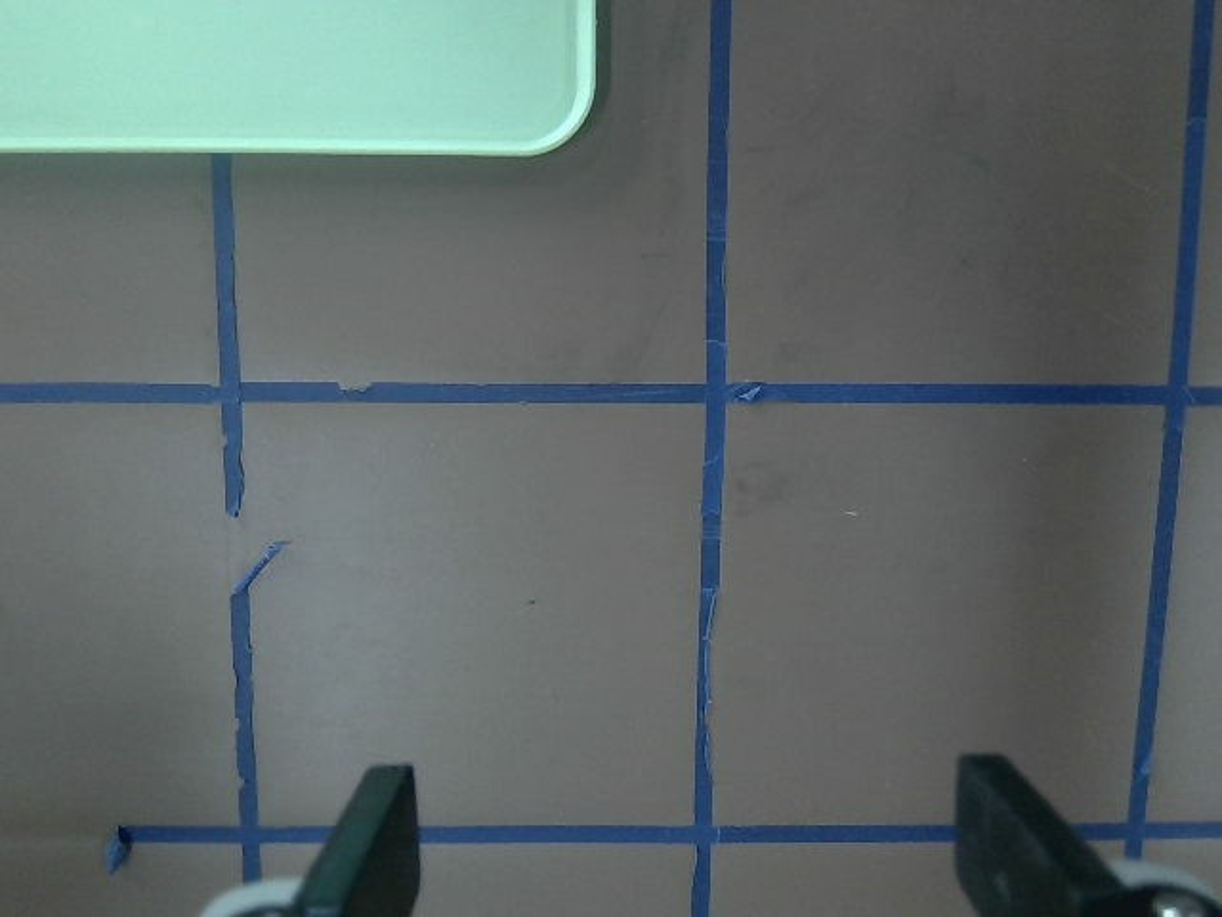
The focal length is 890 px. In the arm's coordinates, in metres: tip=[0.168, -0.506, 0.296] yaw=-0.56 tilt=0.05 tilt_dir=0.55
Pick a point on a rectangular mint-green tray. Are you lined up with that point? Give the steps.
Rectangular mint-green tray: at (468, 77)
Where the gripper would land: (632, 538)
Error right in the image ≈ -0.074 m
Error up in the image ≈ 0.225 m
Image right, in the arm's axes = (cos(yaw), sin(yaw)) = (cos(-0.56), sin(-0.56)) = (0.847, -0.531)
Image up, in the arm's axes = (-sin(yaw), cos(yaw)) = (0.531, 0.847)
Move = error right × image right + error up × image up = -0.074 × (0.847, -0.531) + 0.225 × (0.531, 0.847) = (0.057, 0.230) m
Goal = tip + move = (0.168, -0.506) + (0.057, 0.230) = (0.225, -0.276) m
Length of the move = √(0.057² + 0.230²) = 0.237 m
Lined up (within 0.02 m)? 0.237 ≥ 0.02, so no
